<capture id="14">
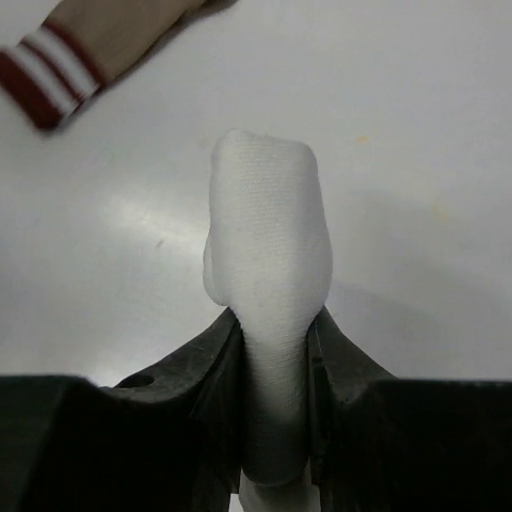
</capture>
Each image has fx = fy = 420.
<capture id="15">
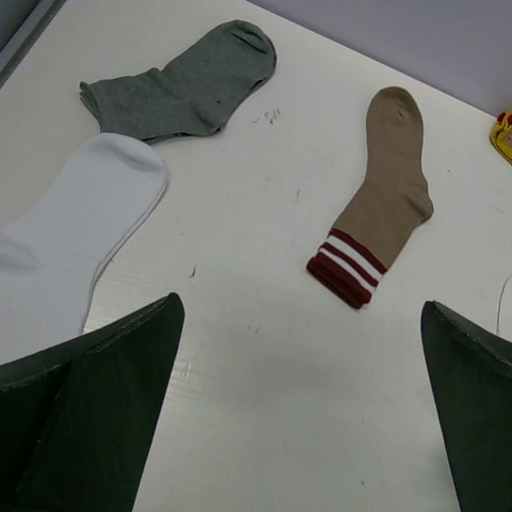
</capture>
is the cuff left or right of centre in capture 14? left
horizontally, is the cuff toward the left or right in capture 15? right
